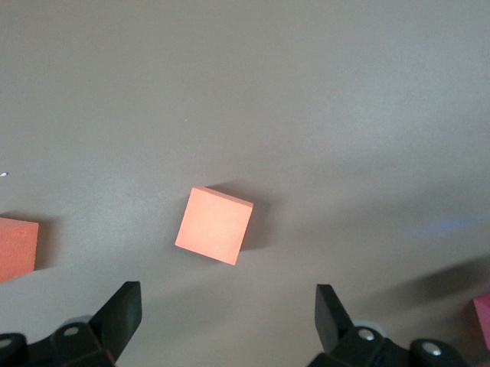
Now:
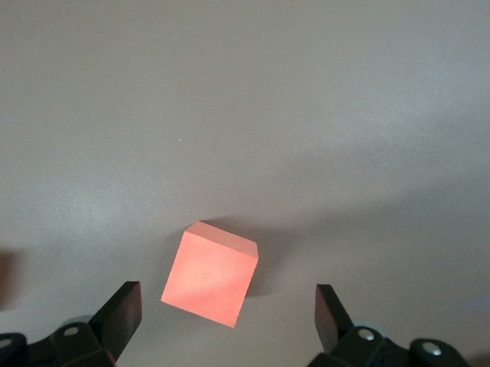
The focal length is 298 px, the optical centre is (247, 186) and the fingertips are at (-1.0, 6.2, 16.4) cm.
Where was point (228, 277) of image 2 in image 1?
[228, 226]
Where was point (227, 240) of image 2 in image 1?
[228, 200]
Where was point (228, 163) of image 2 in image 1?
[227, 138]
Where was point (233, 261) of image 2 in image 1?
[233, 215]
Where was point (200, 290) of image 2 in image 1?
[206, 236]
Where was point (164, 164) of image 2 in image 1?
[174, 141]
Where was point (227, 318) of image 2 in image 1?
[228, 257]
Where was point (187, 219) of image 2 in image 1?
[194, 186]
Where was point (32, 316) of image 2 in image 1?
[69, 273]
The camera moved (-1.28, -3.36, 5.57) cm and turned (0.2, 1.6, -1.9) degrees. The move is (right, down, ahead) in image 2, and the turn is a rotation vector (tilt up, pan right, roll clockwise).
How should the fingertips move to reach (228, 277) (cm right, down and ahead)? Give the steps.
Match in image 1: (228, 226)
Lens distortion: small
With the camera's turn undone = (228, 226) rotated by (-0.2, -1.6, 1.9) degrees = (218, 226)
Disparity in y = 226 − 277 = -51 px
Pixels from centre = 226 − 186 = 40 px
Depth = (focal length × move down − pixels from centre × move ahead) / disparity = (298 × (-3.36) − 40 × 5.57) / (-51) = (-1001.28 − 222.8) / (-51) = -1224.08 / (-51) = 24.0 cm
Right of the camera = (x − centre x) × depth / focal length = (228 − 247) × 24.0 / 298 = -1.5 cm
Down from the camera = (y − centre y) × depth / focal length = (277 − 186) × 24.0 / 298 = 7.3 cm
From the fingertips = (right, down, depth) − fingertips = (-1.5, 7.3, 24.0) − (-1.0, 6.2, 16.4) = (-0.5, 1.1, 7.6) cm
Between the fingers? no
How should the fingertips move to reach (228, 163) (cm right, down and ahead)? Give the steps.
Match in image 1: (227, 138)
Lens distortion: small
With the camera's turn undone = (227, 138) rotated by (-0.2, -1.6, 1.9) degrees = (220, 138)
Disparity in y = 138 − 163 = -25 px
Pixels from centre = 138 − 186 = -48 px
Depth = (focal length × move down − pixels from centre × move ahead) / disparity = (298 × (-3.36) − (-48) × 5.57) / (-25) = (-1001.28 − (-267.36)) / (-25) = -733.92 / (-25) = 29.4 cm
Right of the camera = (x − centre x) × depth / focal length = (228 − 247) × 29.4 / 298 = -1.9 cm
Down from the camera = (y − centre y) × depth / focal length = (163 − 186) × 29.4 / 298 = -2.3 cm
From the fingertips = (right, down, depth) − fingertips = (-1.9, -2.3, 29.4) − (-1.0, 6.2, 16.4) = (-0.9, -8.5, 13.0) cm
Between the fingers? no
